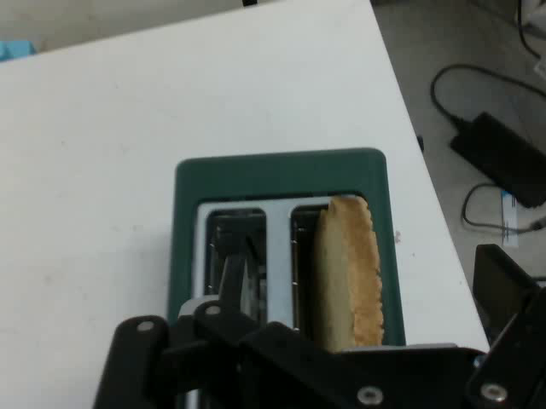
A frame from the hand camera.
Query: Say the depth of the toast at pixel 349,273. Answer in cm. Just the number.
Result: 22.4
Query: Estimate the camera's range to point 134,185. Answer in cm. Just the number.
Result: 49.7
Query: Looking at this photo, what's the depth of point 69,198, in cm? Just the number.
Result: 49.7
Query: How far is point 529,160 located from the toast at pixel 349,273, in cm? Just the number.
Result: 97.5
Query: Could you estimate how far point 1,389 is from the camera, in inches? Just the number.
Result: 16.9
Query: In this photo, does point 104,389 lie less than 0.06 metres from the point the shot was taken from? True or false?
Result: false
